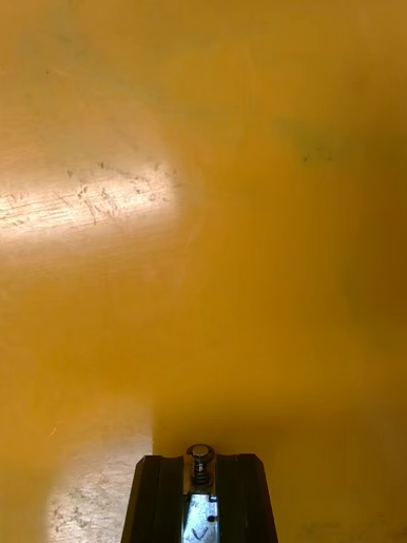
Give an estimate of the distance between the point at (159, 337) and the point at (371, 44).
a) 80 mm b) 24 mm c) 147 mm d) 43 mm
a
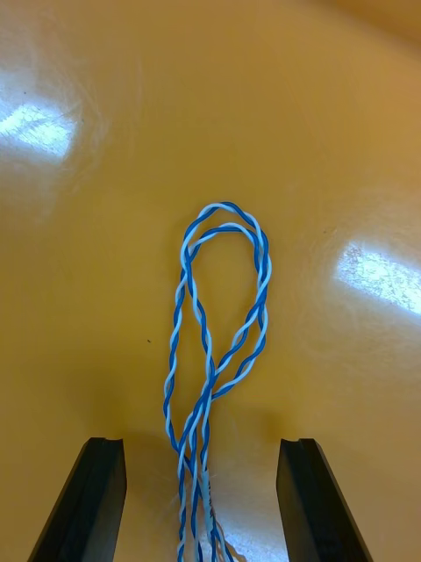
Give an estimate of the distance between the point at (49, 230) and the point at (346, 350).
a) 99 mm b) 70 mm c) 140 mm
a
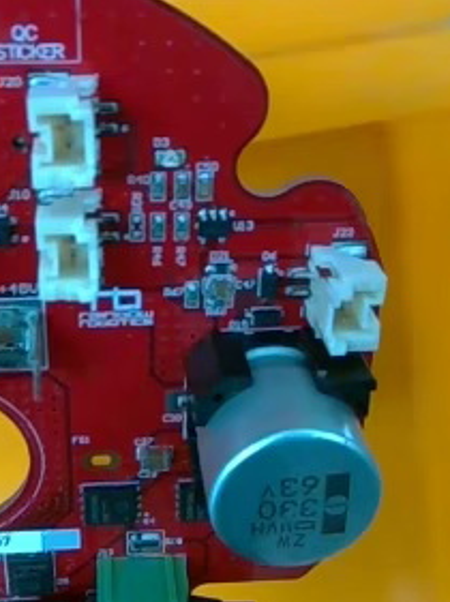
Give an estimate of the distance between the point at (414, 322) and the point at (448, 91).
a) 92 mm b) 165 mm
a
